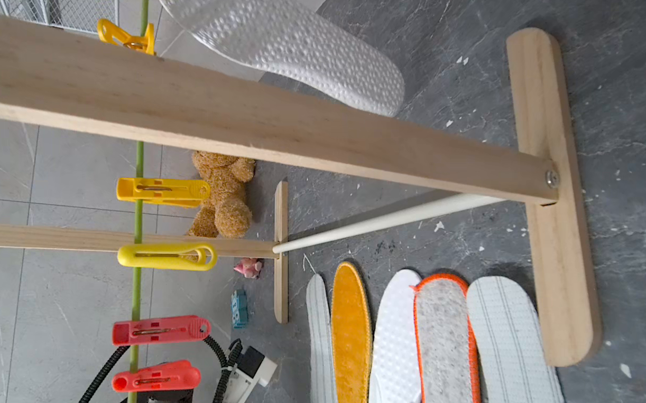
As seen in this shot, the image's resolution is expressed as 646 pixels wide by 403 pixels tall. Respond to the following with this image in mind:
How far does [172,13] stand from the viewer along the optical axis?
255 millimetres

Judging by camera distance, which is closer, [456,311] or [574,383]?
[574,383]

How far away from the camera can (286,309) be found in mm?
573

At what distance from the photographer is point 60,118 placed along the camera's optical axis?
10.8 centimetres

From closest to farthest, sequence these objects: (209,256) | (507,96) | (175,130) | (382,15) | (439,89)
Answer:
(175,130) → (209,256) → (507,96) → (439,89) → (382,15)

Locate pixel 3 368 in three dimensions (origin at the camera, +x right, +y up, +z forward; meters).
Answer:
(-0.620, -0.302, 0.627)

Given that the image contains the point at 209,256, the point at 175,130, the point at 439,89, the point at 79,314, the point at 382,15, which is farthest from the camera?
the point at 79,314

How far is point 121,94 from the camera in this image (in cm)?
11.6

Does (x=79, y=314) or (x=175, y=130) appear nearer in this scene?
(x=175, y=130)

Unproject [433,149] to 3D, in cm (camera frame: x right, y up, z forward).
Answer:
(5.7, 2.5, 19.4)

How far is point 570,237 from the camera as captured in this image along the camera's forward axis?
241 millimetres

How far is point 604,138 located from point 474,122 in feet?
0.319

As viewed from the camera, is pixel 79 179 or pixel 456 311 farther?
pixel 79 179

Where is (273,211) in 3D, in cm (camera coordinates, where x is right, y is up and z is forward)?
(-9.7, -1.9, 66.5)

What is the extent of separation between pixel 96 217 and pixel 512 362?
80.8 cm

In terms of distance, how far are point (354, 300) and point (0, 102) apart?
376 mm

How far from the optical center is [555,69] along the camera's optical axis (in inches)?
10.30

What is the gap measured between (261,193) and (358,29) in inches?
13.91

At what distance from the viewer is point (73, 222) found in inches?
28.59

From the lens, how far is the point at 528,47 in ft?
0.913

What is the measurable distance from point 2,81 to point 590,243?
307 mm

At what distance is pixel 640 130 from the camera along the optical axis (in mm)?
228

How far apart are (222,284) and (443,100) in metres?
0.695
